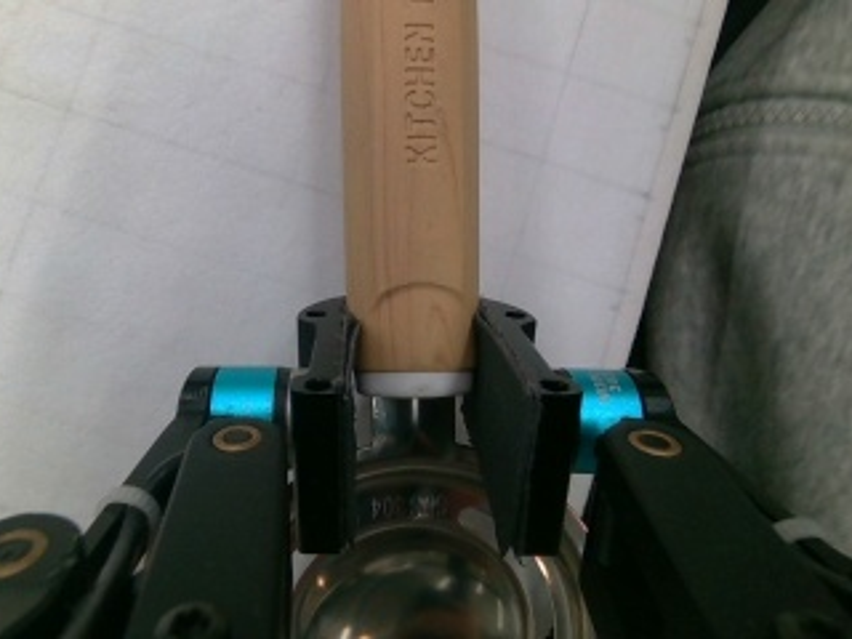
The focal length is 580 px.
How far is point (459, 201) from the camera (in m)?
0.090
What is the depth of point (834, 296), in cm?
13.5
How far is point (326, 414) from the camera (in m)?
0.071
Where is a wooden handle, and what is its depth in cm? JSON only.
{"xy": [411, 59], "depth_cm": 8.7}
